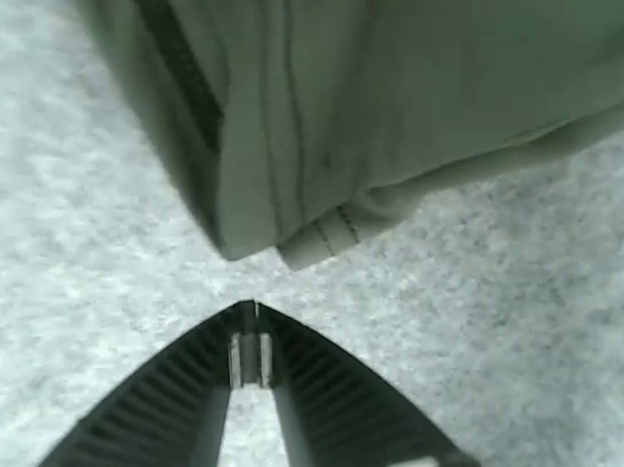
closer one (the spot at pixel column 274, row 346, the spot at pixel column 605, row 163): the spot at pixel column 274, row 346
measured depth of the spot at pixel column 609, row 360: 0.196 metres
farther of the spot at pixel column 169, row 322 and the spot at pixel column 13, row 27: the spot at pixel column 169, row 322
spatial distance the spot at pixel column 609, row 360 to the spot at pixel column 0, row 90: 0.207 metres
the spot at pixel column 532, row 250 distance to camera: 0.166 metres
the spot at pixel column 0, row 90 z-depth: 0.120 metres
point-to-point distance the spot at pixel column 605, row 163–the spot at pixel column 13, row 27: 0.154 metres
